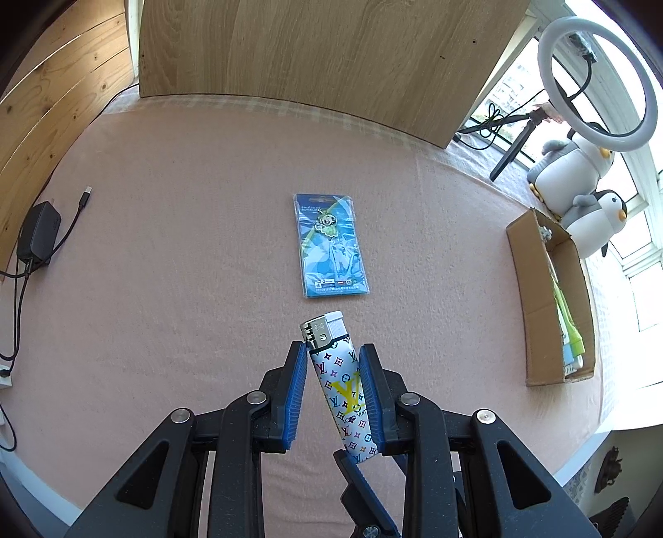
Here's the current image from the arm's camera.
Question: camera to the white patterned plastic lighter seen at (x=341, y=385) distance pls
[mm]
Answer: about 123 mm

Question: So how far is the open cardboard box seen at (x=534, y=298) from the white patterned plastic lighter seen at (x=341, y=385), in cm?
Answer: about 33 cm

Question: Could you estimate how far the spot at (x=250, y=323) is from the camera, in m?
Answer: about 0.21 m

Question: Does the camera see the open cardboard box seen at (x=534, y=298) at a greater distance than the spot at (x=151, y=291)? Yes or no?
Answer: yes

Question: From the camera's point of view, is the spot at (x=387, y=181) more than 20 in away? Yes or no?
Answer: no

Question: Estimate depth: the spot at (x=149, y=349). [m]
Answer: about 0.18 m

